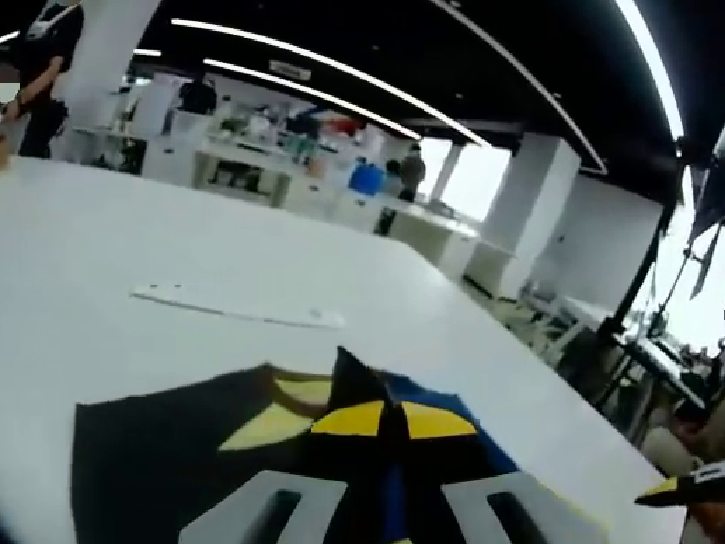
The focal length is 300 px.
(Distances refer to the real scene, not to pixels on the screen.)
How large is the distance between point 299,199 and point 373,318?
187.4 centimetres

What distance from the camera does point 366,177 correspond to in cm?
245.2

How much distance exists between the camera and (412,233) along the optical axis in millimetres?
3286

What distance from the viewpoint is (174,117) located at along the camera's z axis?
5.320 feet

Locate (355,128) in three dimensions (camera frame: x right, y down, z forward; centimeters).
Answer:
(-20.6, -311.4, 594.7)

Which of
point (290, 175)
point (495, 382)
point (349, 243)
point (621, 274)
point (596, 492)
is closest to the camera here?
point (596, 492)

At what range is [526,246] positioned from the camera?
146.32 inches

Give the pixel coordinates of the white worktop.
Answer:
(98, 257)

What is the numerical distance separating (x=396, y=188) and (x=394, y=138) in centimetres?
319.3

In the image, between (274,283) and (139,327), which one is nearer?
(139,327)

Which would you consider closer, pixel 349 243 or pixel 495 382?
pixel 495 382

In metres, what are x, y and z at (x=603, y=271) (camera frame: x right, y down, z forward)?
(3.423, -0.034, 3.233)

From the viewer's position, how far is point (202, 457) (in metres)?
0.163

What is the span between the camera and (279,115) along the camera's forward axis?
5.472 m

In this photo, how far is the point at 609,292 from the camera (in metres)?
3.106

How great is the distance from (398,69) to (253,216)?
440.6cm

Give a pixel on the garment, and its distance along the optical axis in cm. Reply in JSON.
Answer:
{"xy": [170, 453], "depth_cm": 15.2}

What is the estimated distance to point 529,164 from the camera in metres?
3.662

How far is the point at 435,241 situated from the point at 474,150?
351.5 cm
